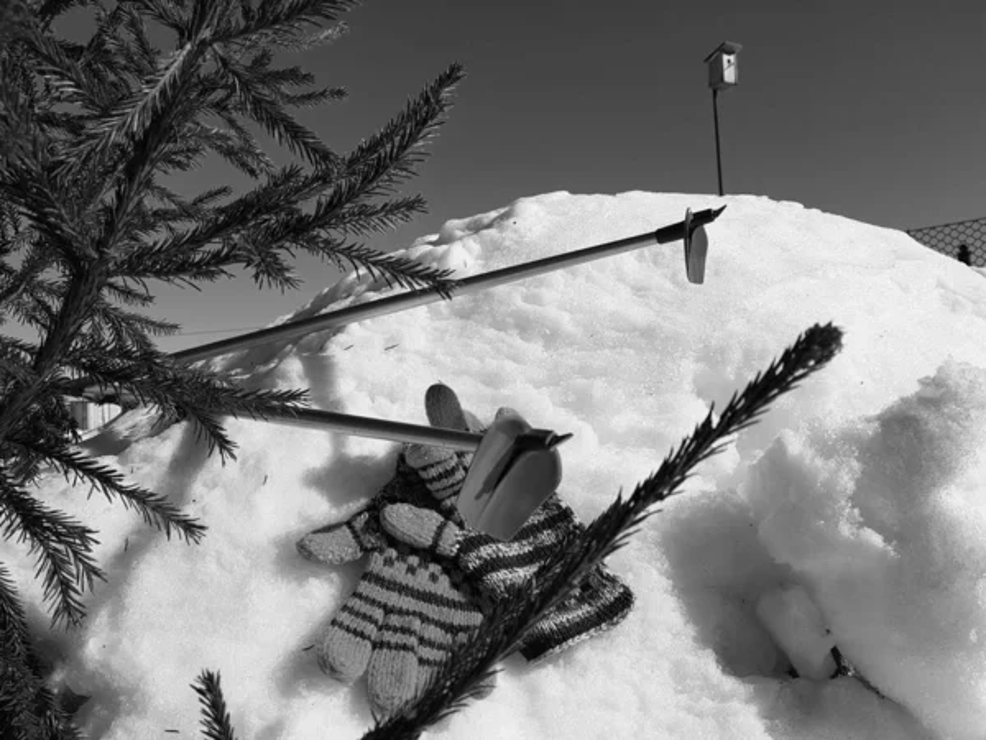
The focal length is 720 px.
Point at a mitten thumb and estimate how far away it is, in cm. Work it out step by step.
Position in the image: (340, 541)
Edges: (299, 551), (377, 531)
Apparent span = √((377 - 299)² + (551 - 531)²) = 81 px
True span ≈ 6.7 cm
Depth = focal length × true span / apparent span = 720 × 6.7 / 81 = 59.6 cm
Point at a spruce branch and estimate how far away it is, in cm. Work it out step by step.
Position in the image: (117, 489)
Edges: (12, 438), (202, 535)
Apparent span = √((202 - 12)² + (535 - 438)²) = 213 px
True span ≈ 14.1 cm
Depth = focal length × true span / apparent span = 720 × 14.1 / 213 = 47.7 cm
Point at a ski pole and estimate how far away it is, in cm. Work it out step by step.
Position in the image: (431, 295)
Edges: (66, 393), (722, 211)
Apparent span = √((722 - 66)² + (393 - 211)²) = 681 px
True span ≈ 65.5 cm
Depth = focal length × true span / apparent span = 720 × 65.5 / 681 = 69.3 cm
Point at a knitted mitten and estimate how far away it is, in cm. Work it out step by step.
Position in the image: (511, 553)
Edges: (406, 457), (607, 629)
Apparent span = √((607 - 406)² + (629 - 457)²) = 265 px
True span ≈ 22.3 cm
Depth = focal length × true span / apparent span = 720 × 22.3 / 265 = 60.6 cm
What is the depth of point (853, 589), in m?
0.54
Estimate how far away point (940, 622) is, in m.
0.51
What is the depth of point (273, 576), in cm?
59.9
